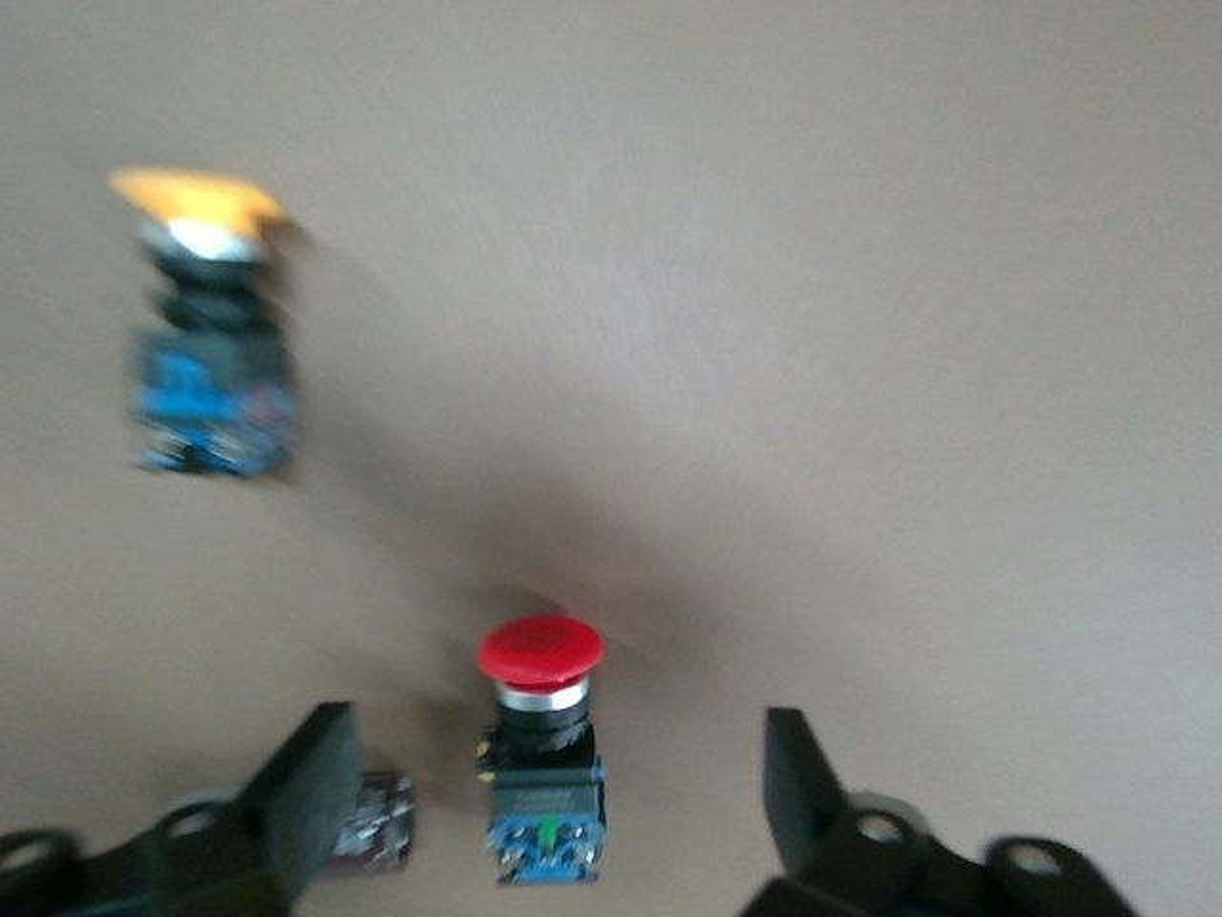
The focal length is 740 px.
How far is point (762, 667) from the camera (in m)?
0.253
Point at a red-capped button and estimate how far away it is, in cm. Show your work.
Position in the image: (541, 654)
Edge pixels: (478, 654), (602, 654)
Apparent span = 602 - 478 = 124 px
Real span ≈ 3.8 cm
Depth = focal length × real span / apparent span = 740 × 3.8 / 124 = 22.7 cm
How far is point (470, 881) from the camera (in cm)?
25.9
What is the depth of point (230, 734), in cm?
24.7
